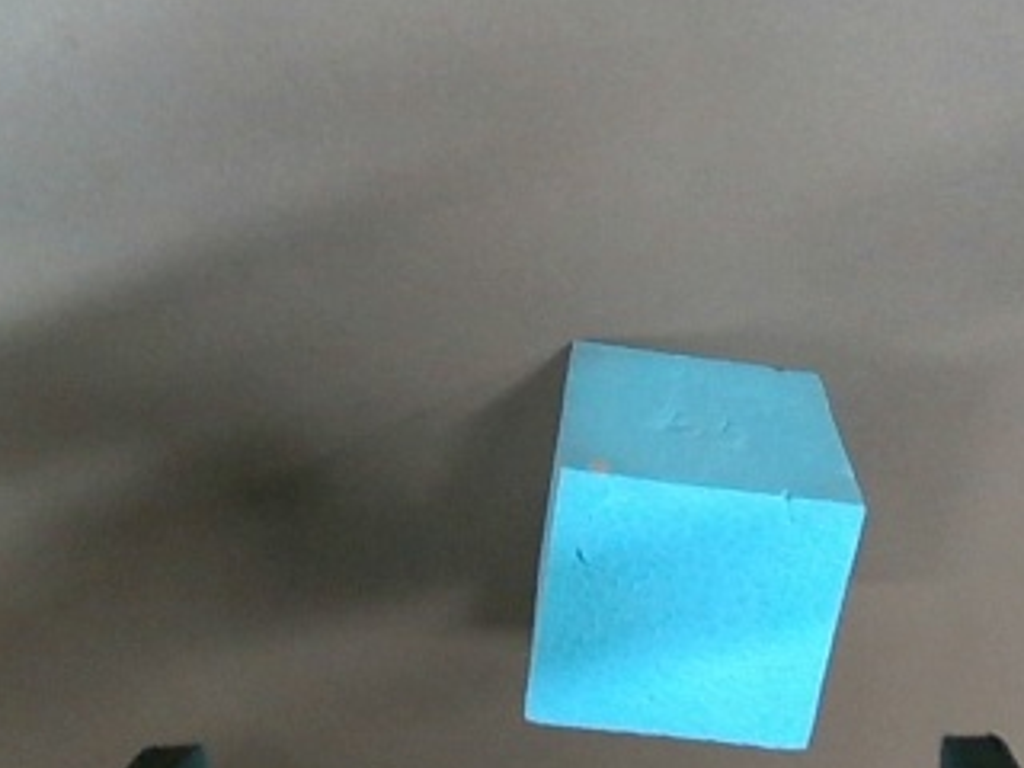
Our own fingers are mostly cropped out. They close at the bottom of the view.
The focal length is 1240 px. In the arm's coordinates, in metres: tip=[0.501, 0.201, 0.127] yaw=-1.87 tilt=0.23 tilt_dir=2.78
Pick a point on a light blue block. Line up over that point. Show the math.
Light blue block: pixel (705, 510)
Where the gripper would land: (604, 474)
Offset right in the image ≈ 0.020 m
Offset up in the image ≈ -0.006 m
Image right, in the arm's axes = (cos(yaw), sin(yaw)) = (cos(-1.87), sin(-1.87)) = (-0.295, -0.956)
Image up, in the arm's axes = (-sin(yaw), cos(yaw)) = (0.956, -0.295)
Move = offset right · image right + offset up · image up = 0.020 · (-0.295, -0.956) + (-0.006) · (0.956, -0.295) = (-0.012, -0.017) m
Goal = tip + move = (0.501, 0.201) + (-0.012, -0.017) = (0.489, 0.184) m
Length of the move = √((-0.012)² + (-0.017)²) = 0.021 m
Lined up to begin with (within 0.02 m)? 0.021 ≥ 0.02, so no
